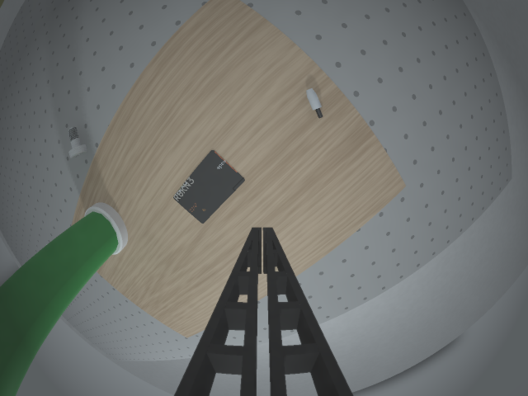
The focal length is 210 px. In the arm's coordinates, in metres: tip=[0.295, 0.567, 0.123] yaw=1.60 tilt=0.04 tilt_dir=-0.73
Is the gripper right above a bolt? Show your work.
Bolt: at (76, 143)
Going straight down, the gripper lands at: (265, 178)
Offset right in the picture ≈ -0.276 m
Offset up in the picture ≈ 0.066 m
Picture right, in the arm's axes = (cos(yaw), sin(yaw)) = (cos(1.60), sin(1.60)) = (-0.029, 1.000)
Picture up, in the arm's axes = (-sin(yaw), cos(yaw)) = (-1.000, -0.029)
Move = offset right × picture right + offset up × picture up = -0.276 × (-0.029, 1.000) + 0.066 × (-1.000, -0.029) = (-0.058, -0.278) m
Goal = tip + move = (0.295, 0.567) + (-0.058, -0.278) = (0.237, 0.289) m
Length of the move = √((-0.058)² + (-0.278)²) = 0.284 m
Lined up (within 0.02 m)? 0.284 ≥ 0.02, so no
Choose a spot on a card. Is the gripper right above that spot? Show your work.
Card: at (208, 186)
Going straight down, the gripper lands at: (265, 178)
Offset right in the picture ≈ -0.070 m
Offset up in the picture ≈ -0.010 m
Picture right, in the arm's axes = (cos(yaw), sin(yaw)) = (cos(1.60), sin(1.60)) = (-0.029, 1.000)
Picture up, in the arm's axes = (-sin(yaw), cos(yaw)) = (-1.000, -0.029)
Move = offset right × picture right + offset up × picture up = -0.070 × (-0.029, 1.000) + (-0.010) × (-1.000, -0.029) = (0.012, -0.070) m
Goal = tip + move = (0.295, 0.567) + (0.012, -0.070) = (0.307, 0.497) m
Length of the move = √(0.012² + (-0.070)²) = 0.071 m
Lined up (within 0.02 m)? 0.071 ≥ 0.02, so no
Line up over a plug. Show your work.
Plug: at (314, 101)
Going straight down, the gripper lands at: (265, 178)
Offset right in the picture ≈ 0.053 m
Offset up in the picture ≈ 0.089 m
Picture right, in the arm's axes = (cos(yaw), sin(yaw)) = (cos(1.60), sin(1.60)) = (-0.029, 1.000)
Picture up, in the arm's axes = (-sin(yaw), cos(yaw)) = (-1.000, -0.029)
Move = offset right × picture right + offset up × picture up = 0.053 × (-0.029, 1.000) + 0.089 × (-1.000, -0.029) = (-0.091, 0.050) m
Goal = tip + move = (0.295, 0.567) + (-0.091, 0.050) = (0.204, 0.617) m
Length of the move = √((-0.091)² + 0.050²) = 0.104 m
Lined up before moving (within 0.02 m)? 0.104 ≥ 0.02, so no
